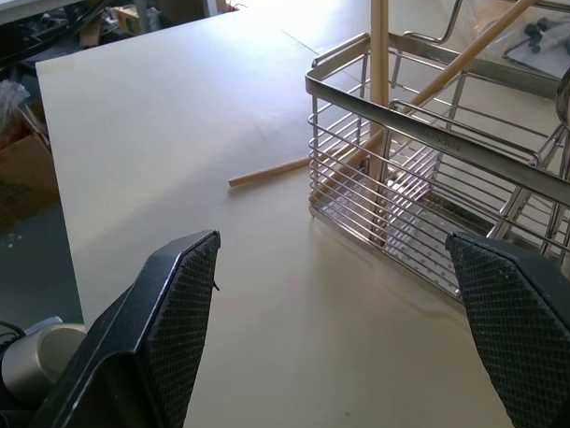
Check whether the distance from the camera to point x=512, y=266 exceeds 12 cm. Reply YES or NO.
NO
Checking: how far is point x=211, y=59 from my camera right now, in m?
About 0.575 m.
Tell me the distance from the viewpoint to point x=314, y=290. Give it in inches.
About 11.4 in from the camera.
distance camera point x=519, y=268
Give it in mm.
72 mm.
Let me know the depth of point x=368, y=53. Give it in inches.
Point x=368, y=53 sits about 10.7 in away.
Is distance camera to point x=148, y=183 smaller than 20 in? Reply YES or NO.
YES
